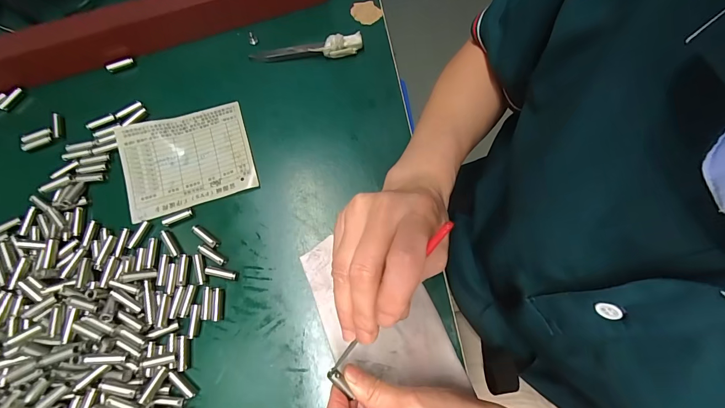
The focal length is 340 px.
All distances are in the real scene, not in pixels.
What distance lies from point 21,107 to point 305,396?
1.204ft

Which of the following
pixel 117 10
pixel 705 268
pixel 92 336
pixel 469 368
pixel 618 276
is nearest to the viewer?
pixel 705 268

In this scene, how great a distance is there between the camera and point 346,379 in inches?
8.82

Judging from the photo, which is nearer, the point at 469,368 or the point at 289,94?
the point at 289,94

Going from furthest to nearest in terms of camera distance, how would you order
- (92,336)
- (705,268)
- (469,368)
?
(469,368) → (92,336) → (705,268)

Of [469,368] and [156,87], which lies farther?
[469,368]

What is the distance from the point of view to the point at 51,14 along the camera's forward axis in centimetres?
33.8

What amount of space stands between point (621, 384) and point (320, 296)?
0.191 metres

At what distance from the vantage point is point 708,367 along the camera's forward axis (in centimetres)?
13.6

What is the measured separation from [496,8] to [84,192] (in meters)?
0.380

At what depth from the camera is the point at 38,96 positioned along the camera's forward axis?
324 mm

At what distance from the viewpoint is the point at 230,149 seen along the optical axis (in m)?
0.307

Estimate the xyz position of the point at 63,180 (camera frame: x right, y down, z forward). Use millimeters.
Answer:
(-250, -20, 288)

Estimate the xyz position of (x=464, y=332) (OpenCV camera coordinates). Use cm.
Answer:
(11.9, 15.0, 40.2)

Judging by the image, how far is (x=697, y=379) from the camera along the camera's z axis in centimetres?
14.1

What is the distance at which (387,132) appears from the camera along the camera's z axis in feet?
1.038

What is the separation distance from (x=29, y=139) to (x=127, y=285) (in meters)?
0.168

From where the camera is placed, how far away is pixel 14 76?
0.314 m

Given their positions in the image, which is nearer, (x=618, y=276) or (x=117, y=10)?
(x=618, y=276)

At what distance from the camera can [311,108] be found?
0.320 m

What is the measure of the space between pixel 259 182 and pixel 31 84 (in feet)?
0.792

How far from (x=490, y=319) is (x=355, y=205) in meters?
0.247

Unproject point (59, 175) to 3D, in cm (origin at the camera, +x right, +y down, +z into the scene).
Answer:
(-25.8, -2.5, 29.3)
